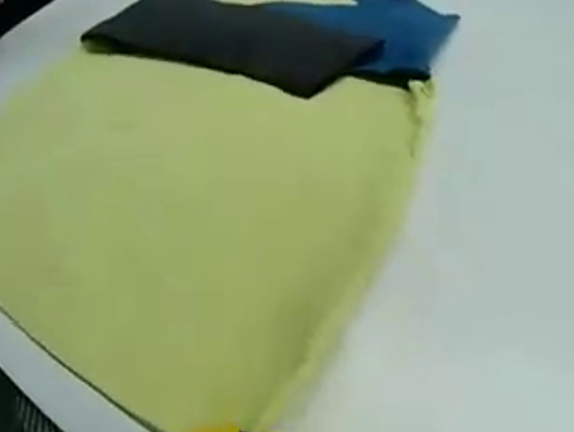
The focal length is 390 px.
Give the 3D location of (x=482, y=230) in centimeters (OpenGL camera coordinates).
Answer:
(9.3, -0.5, -16.9)

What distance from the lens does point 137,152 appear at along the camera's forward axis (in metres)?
0.221

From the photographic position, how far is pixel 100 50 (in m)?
0.330

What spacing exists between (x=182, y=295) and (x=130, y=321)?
0.026 metres

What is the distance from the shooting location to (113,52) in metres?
0.322

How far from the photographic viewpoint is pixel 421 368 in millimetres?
133

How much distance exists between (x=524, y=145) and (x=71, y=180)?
0.910 feet

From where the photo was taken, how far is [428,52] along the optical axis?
26.4 centimetres

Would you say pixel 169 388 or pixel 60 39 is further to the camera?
pixel 60 39

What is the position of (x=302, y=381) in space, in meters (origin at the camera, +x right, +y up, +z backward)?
(0.007, -0.060, -0.133)

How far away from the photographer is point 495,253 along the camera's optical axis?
16.1cm

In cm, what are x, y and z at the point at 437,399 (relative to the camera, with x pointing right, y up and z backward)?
(5.7, -6.5, -12.5)

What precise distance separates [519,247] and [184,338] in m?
0.156

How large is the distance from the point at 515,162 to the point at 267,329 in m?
0.166

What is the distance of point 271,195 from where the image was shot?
19.0cm

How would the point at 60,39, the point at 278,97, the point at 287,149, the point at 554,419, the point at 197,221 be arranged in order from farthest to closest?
1. the point at 60,39
2. the point at 278,97
3. the point at 287,149
4. the point at 197,221
5. the point at 554,419

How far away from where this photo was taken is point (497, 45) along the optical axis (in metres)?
0.286

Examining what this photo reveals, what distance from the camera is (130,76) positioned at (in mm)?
284

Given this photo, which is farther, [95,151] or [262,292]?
[95,151]

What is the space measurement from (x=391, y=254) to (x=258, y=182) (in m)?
0.075

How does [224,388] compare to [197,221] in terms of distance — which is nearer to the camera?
[224,388]

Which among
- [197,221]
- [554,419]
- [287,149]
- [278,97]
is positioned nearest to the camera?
[554,419]

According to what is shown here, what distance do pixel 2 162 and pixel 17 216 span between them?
2.96 inches
